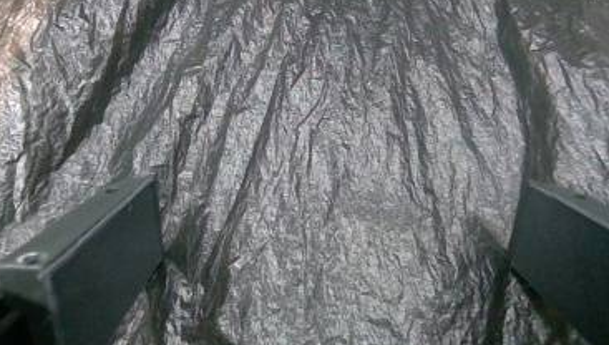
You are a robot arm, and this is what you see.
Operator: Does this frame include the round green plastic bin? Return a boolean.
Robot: False
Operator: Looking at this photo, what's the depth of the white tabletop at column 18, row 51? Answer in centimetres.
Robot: No white tabletop in view, so I can't say.
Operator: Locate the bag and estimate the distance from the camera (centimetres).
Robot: column 321, row 155, 12.2 cm
